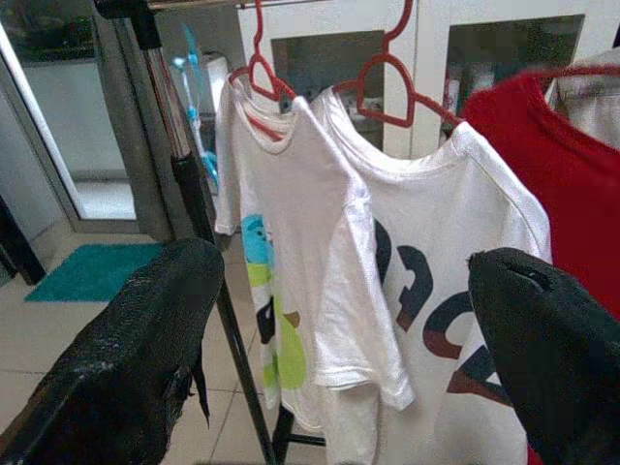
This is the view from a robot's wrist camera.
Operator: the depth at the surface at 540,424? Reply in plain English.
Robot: I'd say 7.4 cm.
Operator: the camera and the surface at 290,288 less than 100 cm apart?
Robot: Yes.
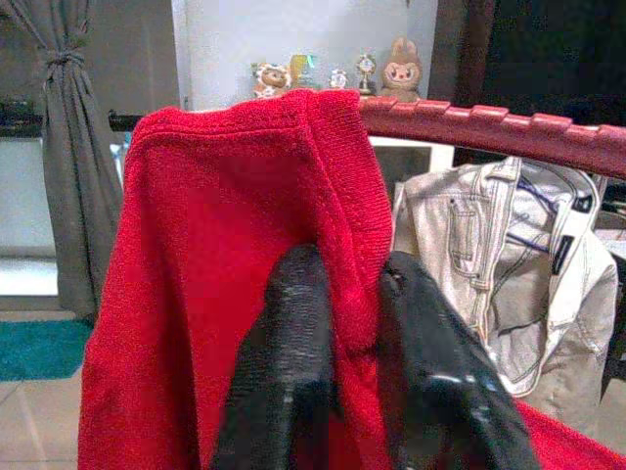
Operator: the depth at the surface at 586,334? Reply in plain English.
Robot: I'd say 62.8 cm.
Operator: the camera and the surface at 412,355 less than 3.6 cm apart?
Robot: No.
